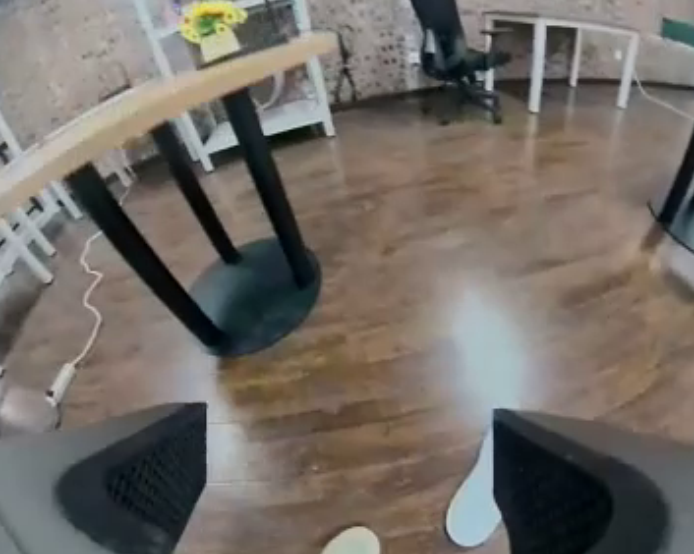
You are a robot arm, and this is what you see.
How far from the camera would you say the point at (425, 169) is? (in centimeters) The depth is 155.9 cm.
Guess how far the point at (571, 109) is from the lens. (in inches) Estimated at 75.3 in.
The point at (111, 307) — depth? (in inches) It's 52.0 in away.
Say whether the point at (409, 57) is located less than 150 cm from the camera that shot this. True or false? false
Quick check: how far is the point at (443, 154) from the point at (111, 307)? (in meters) Straight line: 2.049 m.
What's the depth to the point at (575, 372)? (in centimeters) Its depth is about 71.5 cm.
